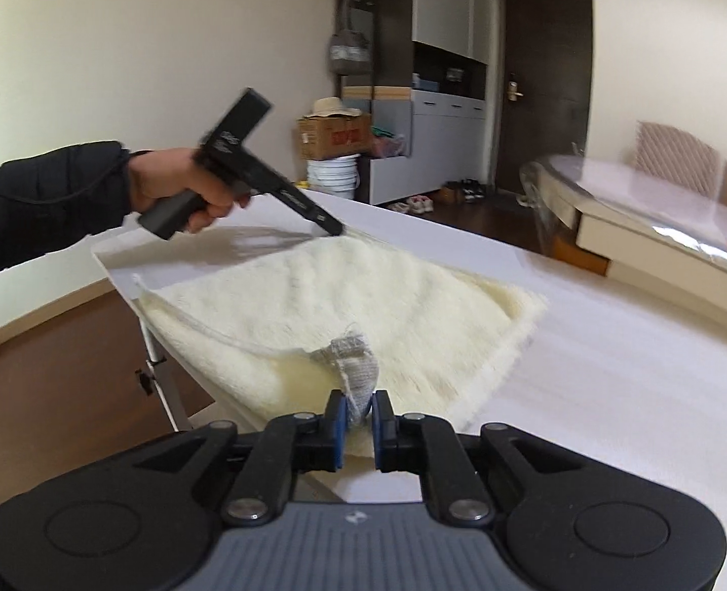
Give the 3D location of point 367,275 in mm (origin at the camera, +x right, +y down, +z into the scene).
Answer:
(3, -19, 355)

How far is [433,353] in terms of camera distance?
260 millimetres

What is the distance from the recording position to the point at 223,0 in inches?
55.55

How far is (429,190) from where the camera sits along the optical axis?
2.811 meters

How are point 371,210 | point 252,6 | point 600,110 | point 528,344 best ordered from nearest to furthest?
1. point 528,344
2. point 371,210
3. point 600,110
4. point 252,6

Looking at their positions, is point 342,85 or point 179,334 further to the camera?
point 342,85

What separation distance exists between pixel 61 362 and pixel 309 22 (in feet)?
7.379

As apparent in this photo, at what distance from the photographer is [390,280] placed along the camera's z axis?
1.142ft

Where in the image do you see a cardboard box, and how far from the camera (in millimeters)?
(334,136), 2017 millimeters

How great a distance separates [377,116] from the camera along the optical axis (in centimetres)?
244.9

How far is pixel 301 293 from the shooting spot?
1.047ft

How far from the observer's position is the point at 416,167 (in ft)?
8.434

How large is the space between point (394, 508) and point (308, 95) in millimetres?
2406

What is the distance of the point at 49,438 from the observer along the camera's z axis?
0.841m

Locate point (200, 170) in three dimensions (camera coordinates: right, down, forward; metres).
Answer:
(-0.161, -0.127, 0.337)

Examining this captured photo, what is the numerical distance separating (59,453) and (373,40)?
9.404 feet

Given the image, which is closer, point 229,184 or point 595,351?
point 595,351

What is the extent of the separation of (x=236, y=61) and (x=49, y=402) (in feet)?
5.996

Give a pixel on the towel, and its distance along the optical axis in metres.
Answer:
(356, 298), 0.317 metres

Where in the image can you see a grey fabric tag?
(356, 364)
